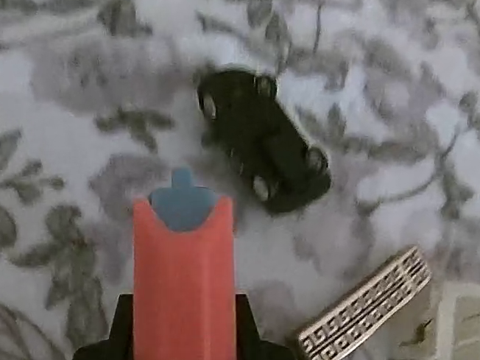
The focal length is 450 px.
Depth of the black toy car from the viewer (inches)?
=> 7.3
What would the black toy car measure tip to tip (inches)?
=> 2.9
